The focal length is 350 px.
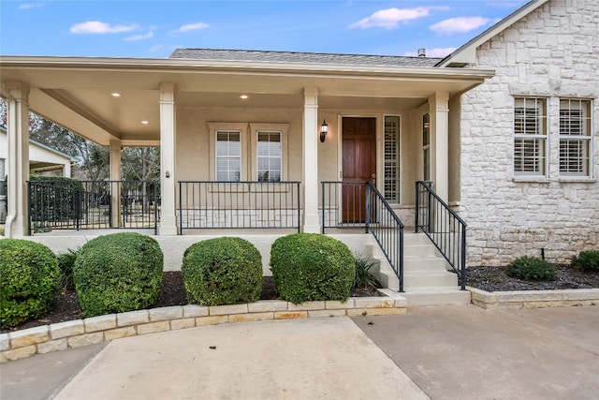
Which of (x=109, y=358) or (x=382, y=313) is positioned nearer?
(x=109, y=358)

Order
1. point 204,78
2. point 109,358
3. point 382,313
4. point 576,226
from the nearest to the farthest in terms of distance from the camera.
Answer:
point 109,358 < point 382,313 < point 204,78 < point 576,226

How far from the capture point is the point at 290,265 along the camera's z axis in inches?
154

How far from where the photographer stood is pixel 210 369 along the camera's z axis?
271 centimetres

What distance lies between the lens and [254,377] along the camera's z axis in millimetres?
2602

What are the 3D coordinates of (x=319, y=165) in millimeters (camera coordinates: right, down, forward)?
(432, -743, 7422)

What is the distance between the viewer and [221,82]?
17.9ft

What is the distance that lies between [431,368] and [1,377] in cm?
333

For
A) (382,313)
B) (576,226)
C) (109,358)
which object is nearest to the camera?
(109,358)

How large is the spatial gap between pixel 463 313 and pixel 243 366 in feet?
9.34

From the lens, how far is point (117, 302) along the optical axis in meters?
3.44

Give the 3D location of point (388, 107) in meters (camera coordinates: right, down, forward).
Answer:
(1.88, -1.95, 7.29)

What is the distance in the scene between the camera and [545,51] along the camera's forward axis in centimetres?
632

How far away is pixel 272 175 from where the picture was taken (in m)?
7.54

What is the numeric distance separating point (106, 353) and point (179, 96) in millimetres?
4879

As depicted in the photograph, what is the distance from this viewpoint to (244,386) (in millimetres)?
2465

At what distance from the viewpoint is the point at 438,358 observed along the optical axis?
2959 mm

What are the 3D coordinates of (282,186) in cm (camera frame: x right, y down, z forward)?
(-37, -28, 744)

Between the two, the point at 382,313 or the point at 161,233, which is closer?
the point at 382,313

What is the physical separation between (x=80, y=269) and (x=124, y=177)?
76.6 ft

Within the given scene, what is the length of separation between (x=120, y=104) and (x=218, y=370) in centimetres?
593

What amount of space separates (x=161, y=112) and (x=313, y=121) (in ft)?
7.91

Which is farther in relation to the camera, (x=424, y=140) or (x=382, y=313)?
(x=424, y=140)
